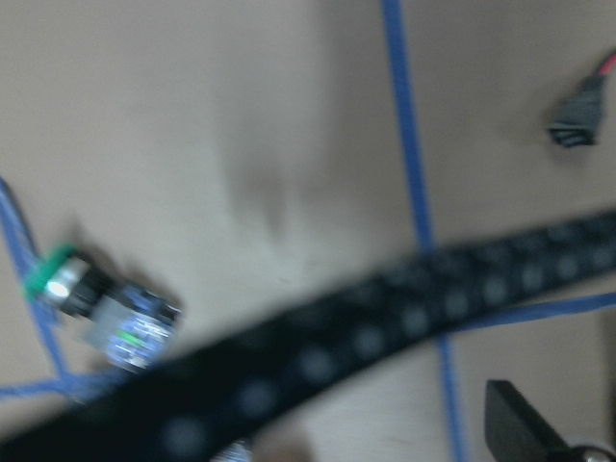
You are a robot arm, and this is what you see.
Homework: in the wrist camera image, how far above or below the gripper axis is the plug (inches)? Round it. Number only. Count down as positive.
-4

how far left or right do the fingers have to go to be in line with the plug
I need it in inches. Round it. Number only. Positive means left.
-5

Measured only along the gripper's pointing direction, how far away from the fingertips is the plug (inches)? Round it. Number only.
3

